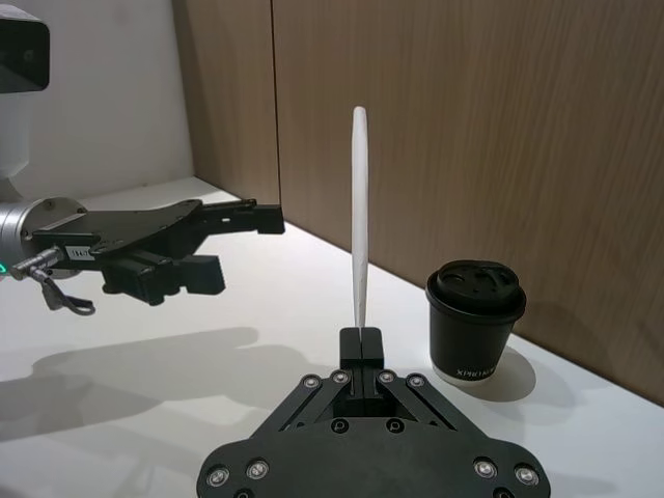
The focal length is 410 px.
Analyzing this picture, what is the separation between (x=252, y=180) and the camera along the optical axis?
0.825 m

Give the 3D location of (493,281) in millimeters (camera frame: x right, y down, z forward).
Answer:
(145, 30, 370)

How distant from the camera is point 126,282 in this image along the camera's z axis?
20.7 centimetres

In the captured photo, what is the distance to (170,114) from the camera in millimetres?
940

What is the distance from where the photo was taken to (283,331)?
1.563 ft

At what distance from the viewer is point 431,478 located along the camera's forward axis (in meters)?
0.097

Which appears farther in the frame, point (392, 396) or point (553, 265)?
point (553, 265)

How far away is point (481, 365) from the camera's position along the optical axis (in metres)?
0.383

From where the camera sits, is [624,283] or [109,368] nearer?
[624,283]

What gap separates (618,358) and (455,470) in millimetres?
395

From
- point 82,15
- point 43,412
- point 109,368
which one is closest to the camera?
point 43,412

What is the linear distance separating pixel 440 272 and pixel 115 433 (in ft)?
1.070

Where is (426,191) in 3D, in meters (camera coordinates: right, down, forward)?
(0.117, -0.072, 0.511)

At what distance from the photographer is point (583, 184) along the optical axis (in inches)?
14.72

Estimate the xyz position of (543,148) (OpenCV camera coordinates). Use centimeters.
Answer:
(20.2, -9.7, 39.1)

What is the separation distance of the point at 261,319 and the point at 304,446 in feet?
1.302

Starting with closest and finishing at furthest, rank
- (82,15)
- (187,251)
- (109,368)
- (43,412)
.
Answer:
(187,251)
(43,412)
(109,368)
(82,15)

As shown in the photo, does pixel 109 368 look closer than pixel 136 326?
Yes

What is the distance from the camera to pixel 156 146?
37.32 inches

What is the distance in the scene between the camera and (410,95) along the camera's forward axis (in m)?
0.484

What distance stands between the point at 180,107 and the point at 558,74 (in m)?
0.829

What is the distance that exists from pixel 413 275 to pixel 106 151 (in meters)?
0.729

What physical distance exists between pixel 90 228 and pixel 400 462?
237 mm
